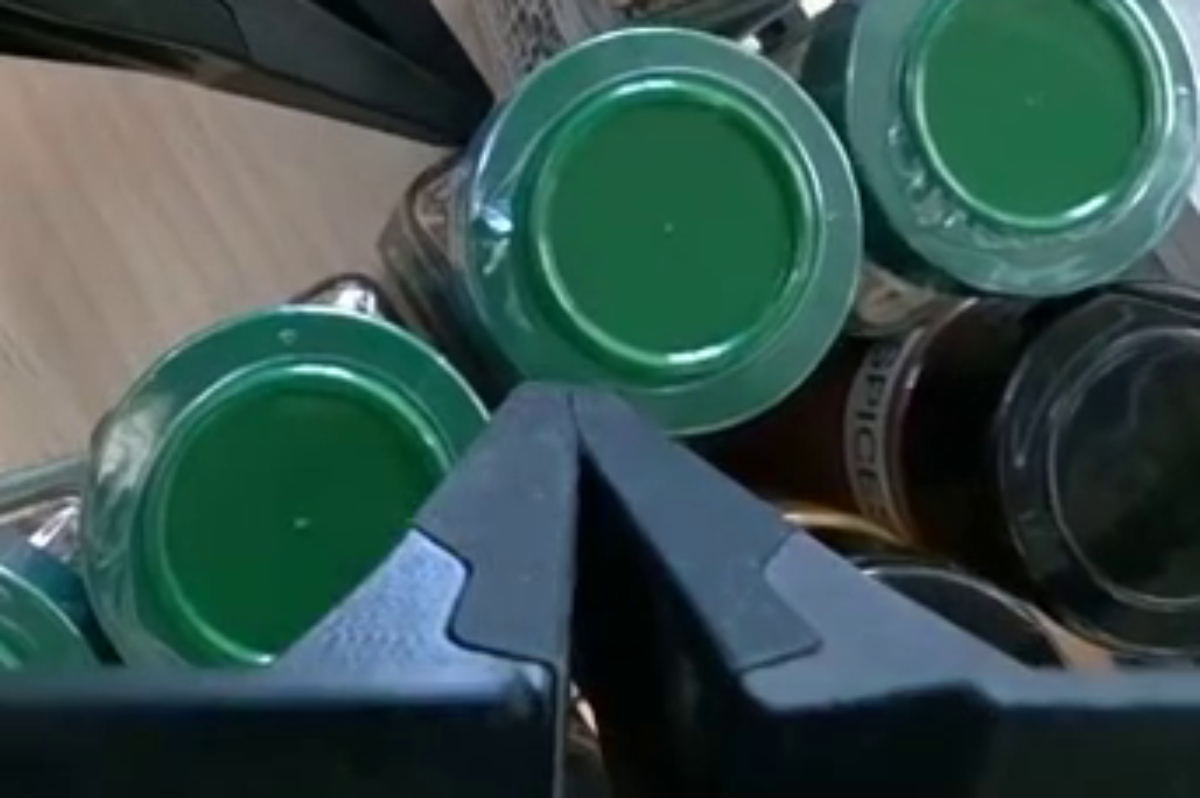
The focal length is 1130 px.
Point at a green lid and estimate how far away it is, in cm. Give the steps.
Pixel: (662, 215)
Endpoints: (474, 157), (851, 288)
Size in pixels = √((851 − 474)² + (288 − 157)²) = 399 px
Actual size ≈ 4.4 cm
Distance from the camera = focal length × actual size / size in pixels = 1130 × 4.4 / 399 = 12.5 cm
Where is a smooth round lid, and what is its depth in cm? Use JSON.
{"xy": [1159, 407], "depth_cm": 12.9}
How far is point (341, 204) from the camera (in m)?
0.224
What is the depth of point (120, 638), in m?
0.112
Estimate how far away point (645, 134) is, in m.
0.122
